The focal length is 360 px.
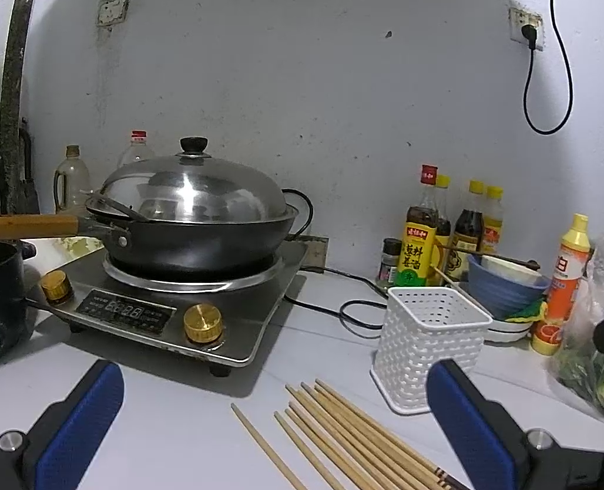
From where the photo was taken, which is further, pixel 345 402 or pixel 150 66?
pixel 150 66

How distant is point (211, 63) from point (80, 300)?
595 millimetres

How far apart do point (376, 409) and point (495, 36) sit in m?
0.788

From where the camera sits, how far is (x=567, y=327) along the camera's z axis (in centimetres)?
44.0

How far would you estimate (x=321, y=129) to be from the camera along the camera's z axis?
737 mm

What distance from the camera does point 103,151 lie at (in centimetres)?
80.7

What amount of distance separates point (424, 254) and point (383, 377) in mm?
307

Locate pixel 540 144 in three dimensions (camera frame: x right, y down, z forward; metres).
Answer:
(0.549, -0.232, 0.672)

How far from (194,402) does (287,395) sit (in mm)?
104

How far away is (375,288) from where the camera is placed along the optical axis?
0.723 m

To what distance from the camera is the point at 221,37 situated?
0.707 meters

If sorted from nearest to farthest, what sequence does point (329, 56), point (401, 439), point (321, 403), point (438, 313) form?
point (401, 439) < point (321, 403) < point (438, 313) < point (329, 56)

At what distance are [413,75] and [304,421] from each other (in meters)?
0.682

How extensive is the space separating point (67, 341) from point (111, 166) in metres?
0.551

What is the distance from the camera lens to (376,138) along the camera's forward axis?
72.7cm

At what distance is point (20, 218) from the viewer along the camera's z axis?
28.5 centimetres

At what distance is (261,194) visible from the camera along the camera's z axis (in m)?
0.497

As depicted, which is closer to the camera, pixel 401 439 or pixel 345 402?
pixel 401 439

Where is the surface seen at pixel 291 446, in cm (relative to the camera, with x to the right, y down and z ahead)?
(-0.7, 19.3, 30.7)

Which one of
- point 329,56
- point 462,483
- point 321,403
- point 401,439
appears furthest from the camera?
point 329,56

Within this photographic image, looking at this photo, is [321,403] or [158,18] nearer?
[321,403]

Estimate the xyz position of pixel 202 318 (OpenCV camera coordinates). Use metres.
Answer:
(-0.100, 0.074, 0.349)

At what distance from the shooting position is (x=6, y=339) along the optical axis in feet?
1.083
